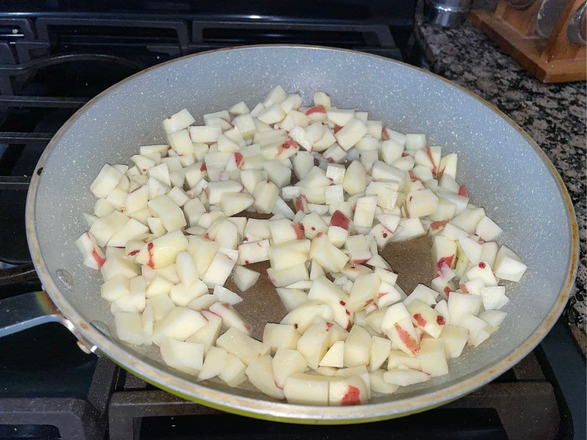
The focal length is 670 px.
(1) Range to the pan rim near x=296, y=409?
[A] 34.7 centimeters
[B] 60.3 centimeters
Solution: [A] 34.7 centimeters
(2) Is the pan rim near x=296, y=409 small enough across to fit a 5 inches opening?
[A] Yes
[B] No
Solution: [B] No
